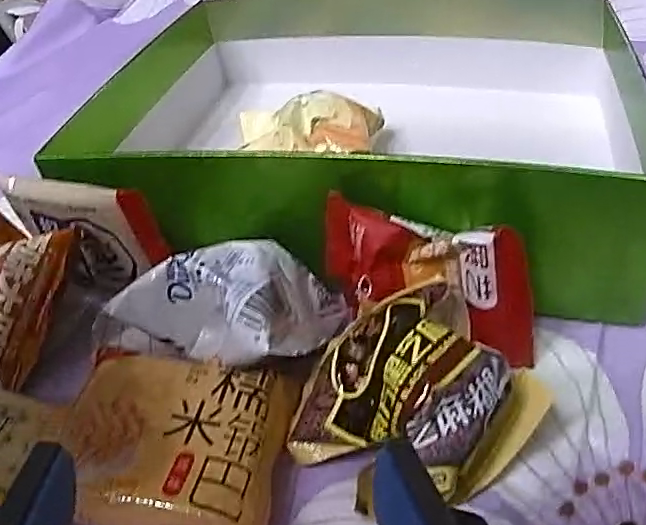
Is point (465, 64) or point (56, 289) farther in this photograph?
point (465, 64)

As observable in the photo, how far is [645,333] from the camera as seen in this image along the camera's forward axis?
0.739 ft

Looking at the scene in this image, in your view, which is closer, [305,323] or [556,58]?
[305,323]

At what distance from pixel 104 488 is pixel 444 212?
0.147 m

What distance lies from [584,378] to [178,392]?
0.148 m

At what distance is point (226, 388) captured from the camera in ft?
0.640

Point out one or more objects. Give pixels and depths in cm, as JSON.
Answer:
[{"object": "orange pack", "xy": [190, 448], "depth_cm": 17.7}, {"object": "box", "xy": [228, 198], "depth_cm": 24.2}]

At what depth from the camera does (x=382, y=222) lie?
21.1 centimetres

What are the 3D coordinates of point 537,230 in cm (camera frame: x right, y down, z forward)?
(7.8, -1.2, 21.2)

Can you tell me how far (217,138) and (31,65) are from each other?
287 mm

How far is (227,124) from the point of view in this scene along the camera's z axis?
39.1 cm

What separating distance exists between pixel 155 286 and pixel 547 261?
0.474ft

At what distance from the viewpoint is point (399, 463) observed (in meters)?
0.109

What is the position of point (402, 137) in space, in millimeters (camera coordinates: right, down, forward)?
(47, -72, 351)

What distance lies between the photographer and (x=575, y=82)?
1.178 ft

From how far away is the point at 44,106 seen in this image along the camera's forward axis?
17.65 inches

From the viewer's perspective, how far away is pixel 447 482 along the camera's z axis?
0.556 feet

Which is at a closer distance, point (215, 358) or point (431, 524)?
point (431, 524)
